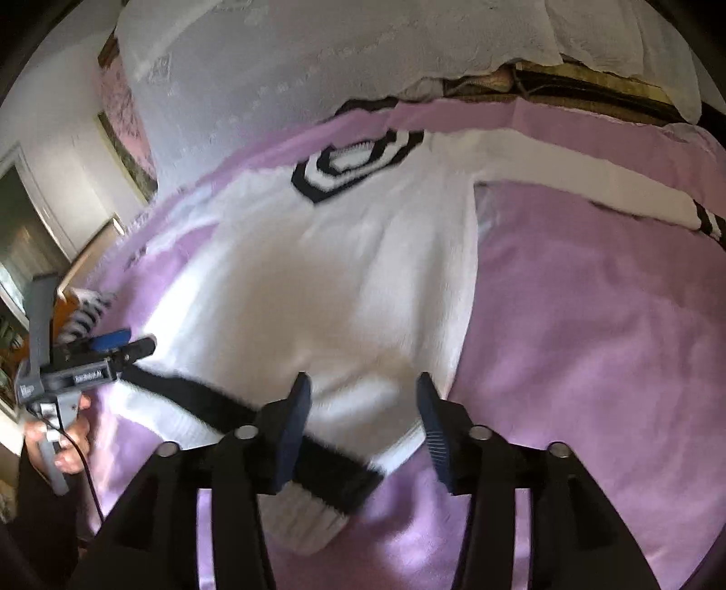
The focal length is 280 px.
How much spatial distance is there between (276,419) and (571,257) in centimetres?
19.4

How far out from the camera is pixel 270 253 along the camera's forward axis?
0.823 ft

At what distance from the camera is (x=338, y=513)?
103 mm

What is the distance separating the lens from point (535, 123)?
26.9 centimetres

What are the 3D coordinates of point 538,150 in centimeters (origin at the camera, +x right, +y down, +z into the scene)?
(19.8, -18.1, 23.9)

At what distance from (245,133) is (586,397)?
40.59 inches

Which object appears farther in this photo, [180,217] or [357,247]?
[180,217]

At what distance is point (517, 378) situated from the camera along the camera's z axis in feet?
0.40

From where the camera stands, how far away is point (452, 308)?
0.15 m

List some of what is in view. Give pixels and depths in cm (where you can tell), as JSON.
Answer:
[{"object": "white knitted sweater", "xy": [326, 281], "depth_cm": 19.9}, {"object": "lilac blanket", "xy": [589, 340], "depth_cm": 11.5}, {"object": "neckline", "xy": [357, 163], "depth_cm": 33.5}, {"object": "black-and-white striped cuff", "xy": [708, 223]}]

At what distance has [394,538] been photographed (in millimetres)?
90

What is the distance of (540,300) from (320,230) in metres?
0.19

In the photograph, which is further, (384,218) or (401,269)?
(384,218)

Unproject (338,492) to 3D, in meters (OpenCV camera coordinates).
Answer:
(-0.012, 0.084, 0.109)

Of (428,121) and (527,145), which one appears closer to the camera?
(527,145)

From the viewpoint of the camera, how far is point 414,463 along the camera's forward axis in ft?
0.37

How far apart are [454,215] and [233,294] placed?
0.649ft

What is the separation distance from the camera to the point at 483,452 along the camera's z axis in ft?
0.22
